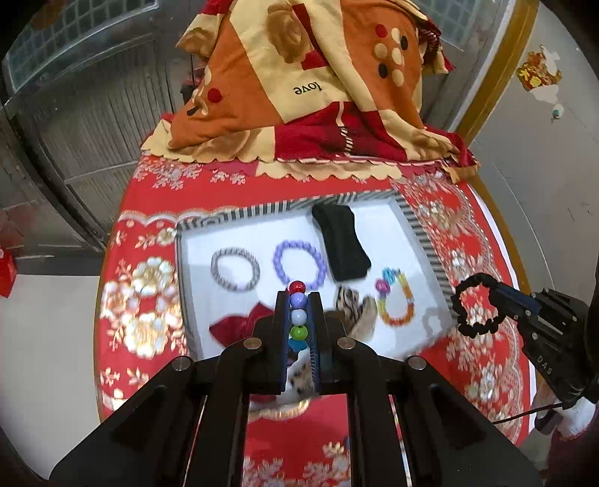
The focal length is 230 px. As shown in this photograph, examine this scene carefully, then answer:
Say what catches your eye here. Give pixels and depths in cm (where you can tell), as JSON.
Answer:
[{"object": "tray", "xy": [423, 232], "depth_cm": 30.2}, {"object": "black beaded bracelet", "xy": [474, 307]}, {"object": "red cloth", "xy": [142, 300], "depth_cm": 23.8}]

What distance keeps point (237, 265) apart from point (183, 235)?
0.269ft

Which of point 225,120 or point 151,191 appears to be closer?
point 151,191

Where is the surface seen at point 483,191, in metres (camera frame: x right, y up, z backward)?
(0.486, 0.138, -0.443)

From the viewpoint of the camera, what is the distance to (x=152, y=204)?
0.305 m

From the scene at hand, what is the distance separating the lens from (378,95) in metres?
0.376

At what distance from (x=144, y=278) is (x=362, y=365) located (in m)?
0.289

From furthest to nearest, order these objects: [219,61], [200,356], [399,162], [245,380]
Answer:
[399,162] > [219,61] > [200,356] > [245,380]

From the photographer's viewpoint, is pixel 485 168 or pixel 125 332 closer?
pixel 125 332

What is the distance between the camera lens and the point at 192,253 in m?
0.274

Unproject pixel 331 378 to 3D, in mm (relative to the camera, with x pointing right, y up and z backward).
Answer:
(10, -40, -60)

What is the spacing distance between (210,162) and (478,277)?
1.348 ft

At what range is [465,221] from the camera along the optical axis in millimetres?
381

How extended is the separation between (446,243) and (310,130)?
0.315 meters

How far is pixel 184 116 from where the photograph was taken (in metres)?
0.366

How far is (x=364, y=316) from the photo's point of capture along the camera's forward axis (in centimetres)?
23.1

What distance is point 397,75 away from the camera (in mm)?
359

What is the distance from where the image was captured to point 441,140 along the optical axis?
0.427 meters
